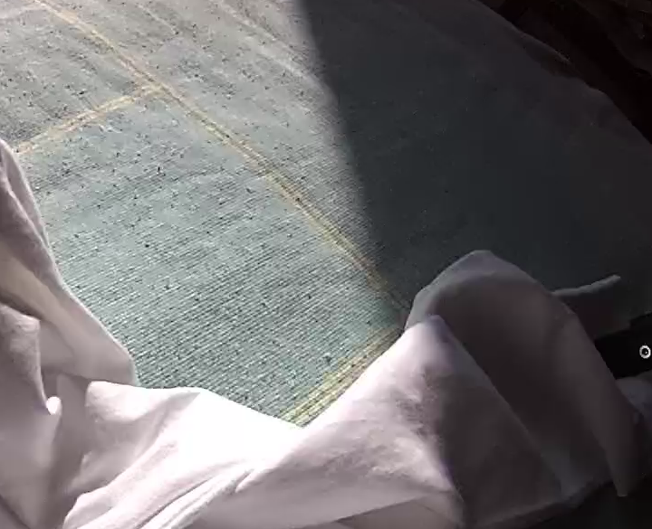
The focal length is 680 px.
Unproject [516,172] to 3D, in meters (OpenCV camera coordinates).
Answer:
(0.103, -0.052, 0.354)

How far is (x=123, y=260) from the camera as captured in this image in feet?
0.767

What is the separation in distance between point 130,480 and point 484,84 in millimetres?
333

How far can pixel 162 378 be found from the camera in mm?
210

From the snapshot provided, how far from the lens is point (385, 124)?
1.100 ft

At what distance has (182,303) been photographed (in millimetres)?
230

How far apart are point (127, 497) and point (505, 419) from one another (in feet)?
0.388

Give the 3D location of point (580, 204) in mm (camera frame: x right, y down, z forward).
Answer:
(144, -38, 362)

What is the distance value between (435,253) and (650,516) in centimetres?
14.9

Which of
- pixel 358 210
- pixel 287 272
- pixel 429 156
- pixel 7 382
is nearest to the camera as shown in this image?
pixel 7 382

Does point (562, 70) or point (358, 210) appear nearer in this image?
point (358, 210)

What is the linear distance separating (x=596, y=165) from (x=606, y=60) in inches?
20.68

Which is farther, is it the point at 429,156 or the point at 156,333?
the point at 429,156

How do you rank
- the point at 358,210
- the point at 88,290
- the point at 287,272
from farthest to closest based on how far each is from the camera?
the point at 358,210 > the point at 287,272 > the point at 88,290

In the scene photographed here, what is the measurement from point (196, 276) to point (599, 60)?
2.586 feet

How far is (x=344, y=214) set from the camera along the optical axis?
0.286 metres

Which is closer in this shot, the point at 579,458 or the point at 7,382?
the point at 7,382

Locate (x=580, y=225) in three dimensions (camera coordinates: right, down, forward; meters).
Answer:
(0.139, -0.025, 0.350)

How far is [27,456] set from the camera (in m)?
0.142

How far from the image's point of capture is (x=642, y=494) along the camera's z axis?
0.853 feet

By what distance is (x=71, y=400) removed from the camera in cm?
15.4

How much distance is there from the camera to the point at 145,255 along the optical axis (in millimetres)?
238

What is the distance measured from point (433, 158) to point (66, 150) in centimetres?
17.3
